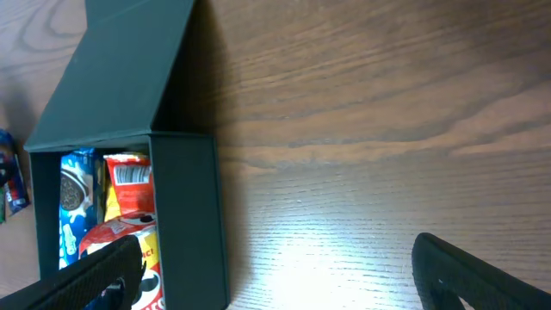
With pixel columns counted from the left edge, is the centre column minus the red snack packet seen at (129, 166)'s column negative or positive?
positive
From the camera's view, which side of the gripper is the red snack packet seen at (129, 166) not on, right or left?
right
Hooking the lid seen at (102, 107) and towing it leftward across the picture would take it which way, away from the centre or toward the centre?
away from the centre
